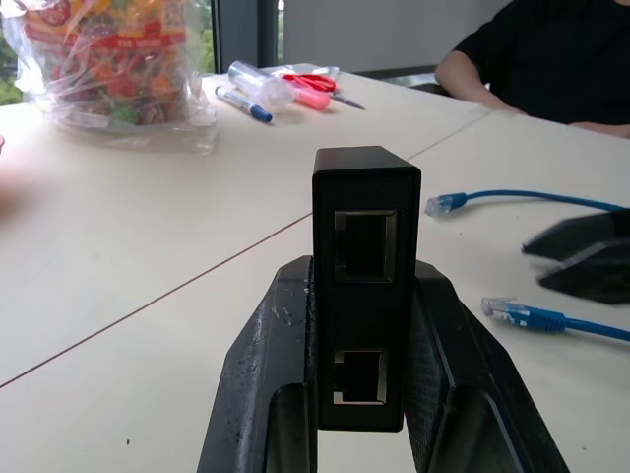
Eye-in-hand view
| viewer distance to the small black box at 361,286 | 7.5 centimetres. |
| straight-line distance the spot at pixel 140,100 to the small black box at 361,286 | 38.7 centimetres. |
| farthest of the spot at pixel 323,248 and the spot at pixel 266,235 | The spot at pixel 266,235. |
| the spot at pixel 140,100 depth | 38.3 centimetres. |
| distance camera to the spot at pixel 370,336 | 7.8 centimetres. |
